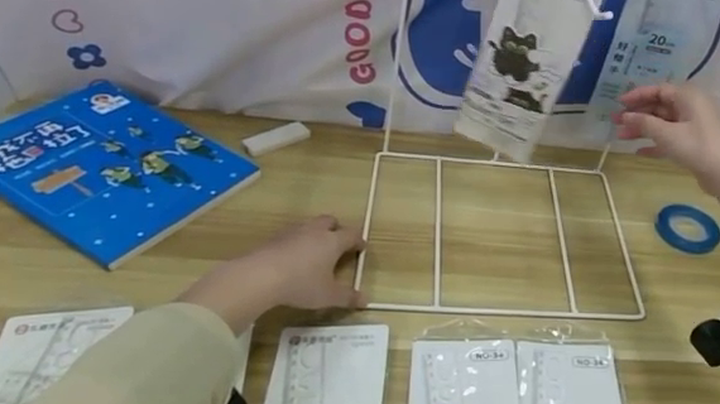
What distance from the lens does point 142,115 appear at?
2.210ft

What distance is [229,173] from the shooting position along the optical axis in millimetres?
616

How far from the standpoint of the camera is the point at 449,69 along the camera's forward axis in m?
0.64

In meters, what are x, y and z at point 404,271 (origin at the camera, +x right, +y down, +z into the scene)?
(0.040, 0.068, 0.547)

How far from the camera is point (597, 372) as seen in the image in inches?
18.54

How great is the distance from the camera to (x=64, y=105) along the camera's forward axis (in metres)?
0.69

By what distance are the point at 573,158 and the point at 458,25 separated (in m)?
0.22

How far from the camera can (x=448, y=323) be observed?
1.669 ft

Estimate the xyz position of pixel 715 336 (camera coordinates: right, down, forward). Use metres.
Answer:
(0.227, 0.100, 0.362)

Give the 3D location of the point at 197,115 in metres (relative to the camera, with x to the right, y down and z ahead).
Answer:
(-0.165, -0.103, 0.691)

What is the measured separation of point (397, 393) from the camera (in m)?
0.47

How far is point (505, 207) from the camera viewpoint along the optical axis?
605 millimetres

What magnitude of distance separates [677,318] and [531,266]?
0.14 meters

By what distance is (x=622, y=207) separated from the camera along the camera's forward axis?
0.61 m

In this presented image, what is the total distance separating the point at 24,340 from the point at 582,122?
50.4cm

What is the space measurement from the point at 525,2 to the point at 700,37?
0.17 m

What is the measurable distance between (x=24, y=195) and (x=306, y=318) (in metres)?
0.27

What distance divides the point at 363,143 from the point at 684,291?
0.37m
